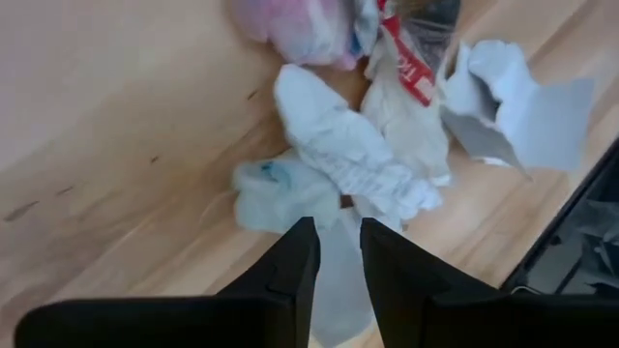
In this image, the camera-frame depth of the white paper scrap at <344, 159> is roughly 12.6 centimetres.
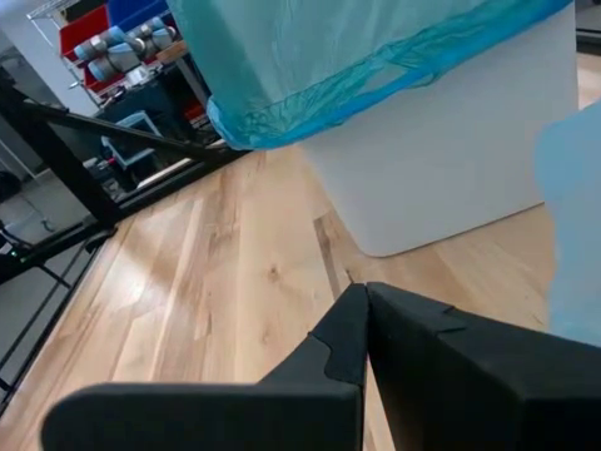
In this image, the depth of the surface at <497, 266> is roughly 26.9 centimetres.
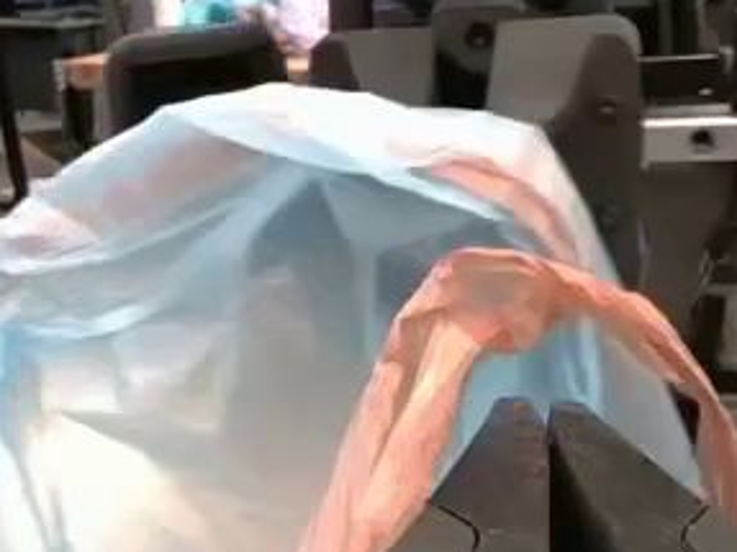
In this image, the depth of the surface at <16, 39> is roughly 372.7 centimetres.
